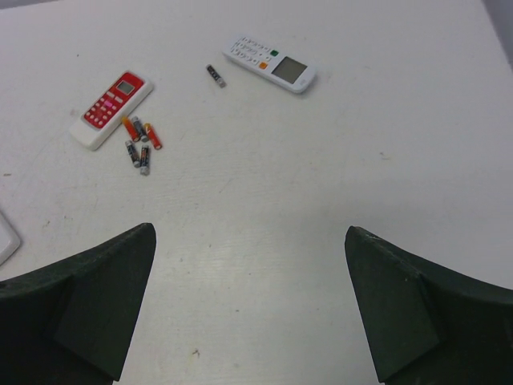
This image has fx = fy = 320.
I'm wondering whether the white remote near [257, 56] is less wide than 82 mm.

Yes

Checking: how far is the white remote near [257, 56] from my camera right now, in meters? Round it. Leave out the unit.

0.44

